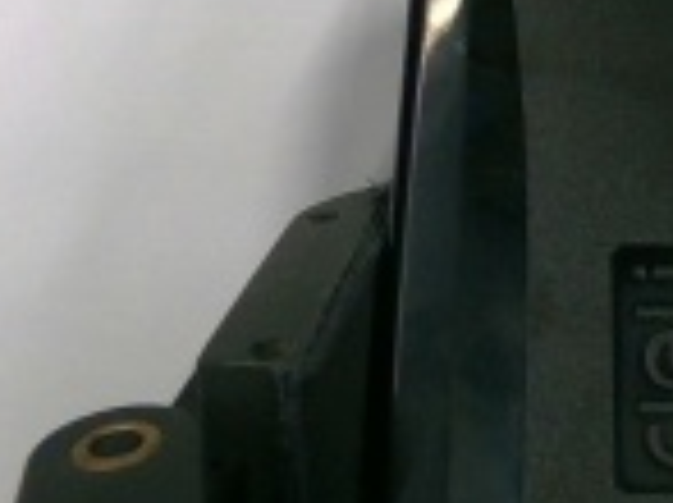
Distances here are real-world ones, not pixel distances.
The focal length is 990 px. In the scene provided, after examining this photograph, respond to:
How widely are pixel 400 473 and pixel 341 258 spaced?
19 mm

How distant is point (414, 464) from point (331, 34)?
83 millimetres

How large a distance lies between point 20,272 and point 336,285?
0.228ft

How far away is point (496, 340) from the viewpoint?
77 mm

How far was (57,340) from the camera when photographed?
0.433ft

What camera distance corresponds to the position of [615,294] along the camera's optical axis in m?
0.076

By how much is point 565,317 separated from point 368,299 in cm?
1.6

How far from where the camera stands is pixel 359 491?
7.8 centimetres

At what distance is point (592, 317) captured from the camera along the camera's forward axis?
7.6 cm

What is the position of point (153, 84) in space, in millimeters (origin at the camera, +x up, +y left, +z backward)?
(23, 24, -145)

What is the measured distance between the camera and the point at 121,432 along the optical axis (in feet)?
0.236

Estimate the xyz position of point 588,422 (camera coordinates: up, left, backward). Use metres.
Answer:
(-0.013, -0.019, -0.073)

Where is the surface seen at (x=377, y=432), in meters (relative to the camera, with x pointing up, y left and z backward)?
(-0.014, -0.004, -0.079)

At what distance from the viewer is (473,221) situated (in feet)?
0.265

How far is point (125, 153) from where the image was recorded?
141 mm

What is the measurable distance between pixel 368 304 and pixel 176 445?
0.82 inches

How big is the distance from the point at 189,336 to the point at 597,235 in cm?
6.4

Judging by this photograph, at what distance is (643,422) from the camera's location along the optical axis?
0.072 meters
